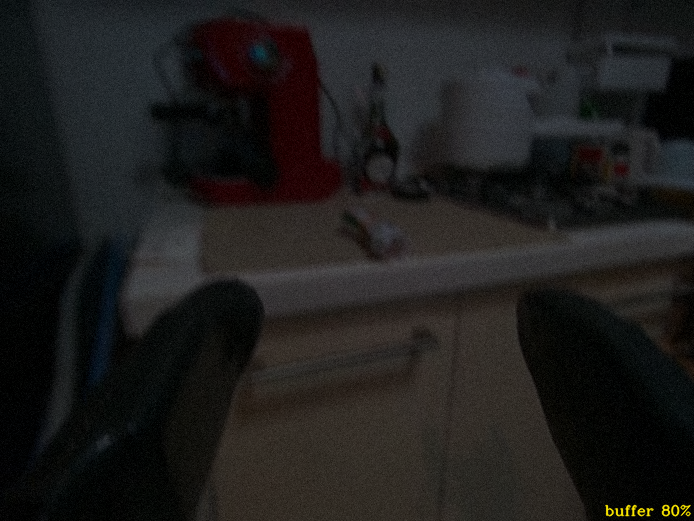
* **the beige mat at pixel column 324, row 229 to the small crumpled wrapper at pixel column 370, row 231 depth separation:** 4 inches
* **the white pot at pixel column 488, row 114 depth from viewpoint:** 33 inches
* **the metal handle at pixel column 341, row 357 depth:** 17 inches
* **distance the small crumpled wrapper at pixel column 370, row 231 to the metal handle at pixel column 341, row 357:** 5 inches
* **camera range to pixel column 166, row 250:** 18 inches
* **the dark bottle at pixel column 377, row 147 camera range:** 35 inches
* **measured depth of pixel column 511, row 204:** 27 inches
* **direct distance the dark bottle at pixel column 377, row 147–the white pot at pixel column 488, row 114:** 9 inches
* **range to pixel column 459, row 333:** 20 inches
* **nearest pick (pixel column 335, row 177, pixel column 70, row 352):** pixel column 70, row 352
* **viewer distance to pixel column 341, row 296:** 17 inches
